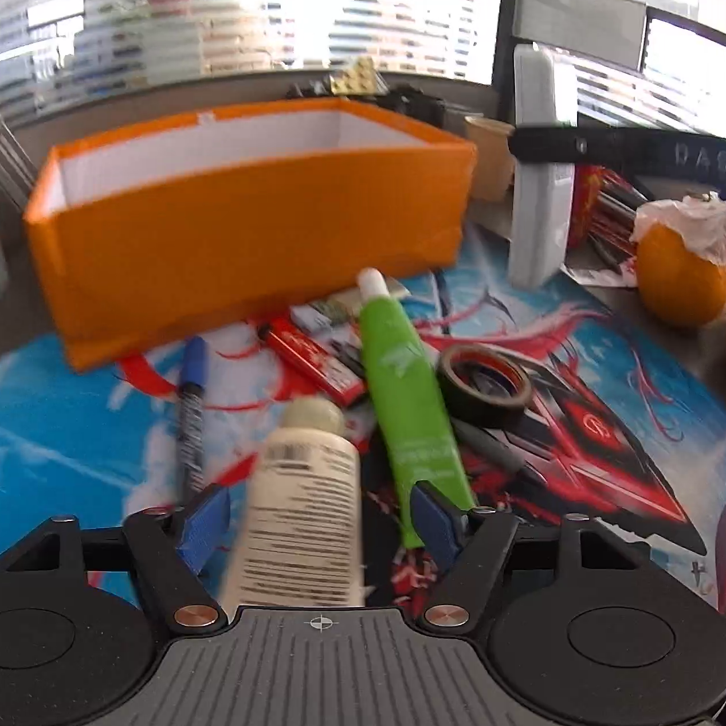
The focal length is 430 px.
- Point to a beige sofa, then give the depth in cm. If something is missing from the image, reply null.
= null
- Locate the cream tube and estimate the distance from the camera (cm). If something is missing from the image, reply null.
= <305, 507>, 12.9 cm
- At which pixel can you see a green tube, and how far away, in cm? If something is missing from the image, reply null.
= <403, 387>, 20.1 cm
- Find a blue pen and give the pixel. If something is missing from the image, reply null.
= <192, 404>
